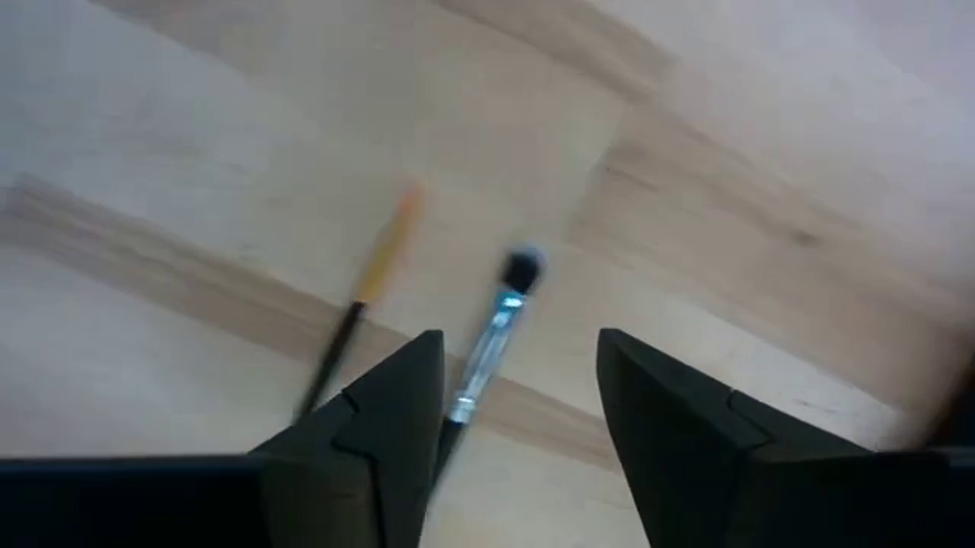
end effector to the silver ferrule at (x=500, y=329) axial (inches) = 1.3
